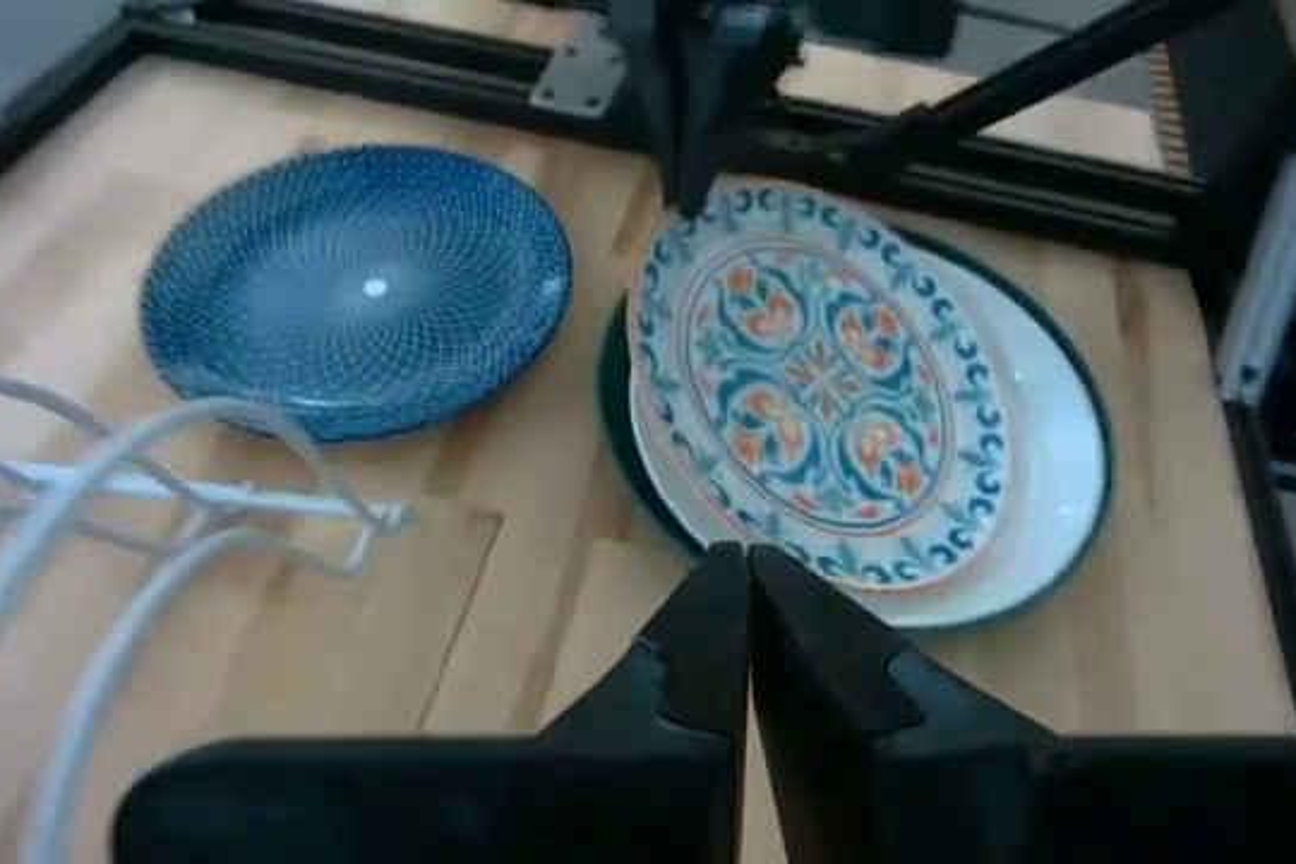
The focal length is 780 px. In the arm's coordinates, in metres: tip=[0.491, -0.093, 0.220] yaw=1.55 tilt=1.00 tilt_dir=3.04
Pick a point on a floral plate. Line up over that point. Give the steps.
Floral plate: pixel (822, 385)
Spot straight below the gripper: (634, 851)
Gap right in the image ≈ 0.081 m
Gap up in the image ≈ 0.200 m
Image right, in the arm's axes = (cos(yaw), sin(yaw)) = (cos(1.55), sin(1.55)) = (0.021, 1.000)
Image up, in the arm's axes = (-sin(yaw), cos(yaw)) = (-1.000, 0.021)
Move = gap right · image right + gap up · image up = 0.081 · (0.021, 1.000) + 0.200 · (-1.000, 0.021) = (-0.198, 0.085) m
New position = tip + move = (0.491, -0.093) + (-0.198, 0.085) = (0.293, -0.008) m
Length of the move = √((-0.198)² + 0.085²) = 0.215 m
Lined up before the move (within 0.02 m)? 0.215 ≥ 0.02, so no
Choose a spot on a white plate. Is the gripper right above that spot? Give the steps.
White plate: pixel (1062, 490)
Spot straight below the gripper: (634, 851)
Gap right in the image ≈ 0.189 m
Gap up in the image ≈ 0.146 m
Image right, in the arm's axes = (cos(yaw), sin(yaw)) = (cos(1.55), sin(1.55)) = (0.021, 1.000)
Image up, in the arm's axes = (-sin(yaw), cos(yaw)) = (-1.000, 0.021)
Move = gap right · image right + gap up · image up = 0.189 · (0.021, 1.000) + 0.146 · (-1.000, 0.021) = (-0.142, 0.192) m
New position = tip + move = (0.491, -0.093) + (-0.142, 0.192) = (0.349, 0.099) m
Length of the move = √((-0.142)² + 0.192²) = 0.239 m
Lined up (within 0.02 m)? 0.239 ≥ 0.02, so no
